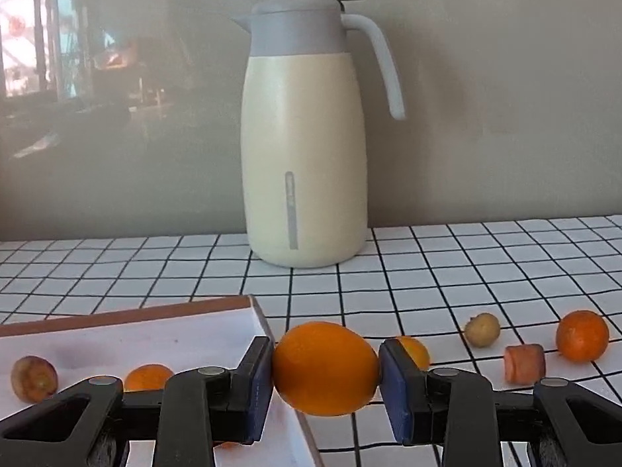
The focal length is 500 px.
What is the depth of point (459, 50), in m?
0.580
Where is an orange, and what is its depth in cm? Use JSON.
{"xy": [326, 369], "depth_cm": 13.6}
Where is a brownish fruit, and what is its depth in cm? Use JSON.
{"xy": [36, 381], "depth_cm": 30.3}
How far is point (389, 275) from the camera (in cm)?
49.8
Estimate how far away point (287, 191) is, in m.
0.484
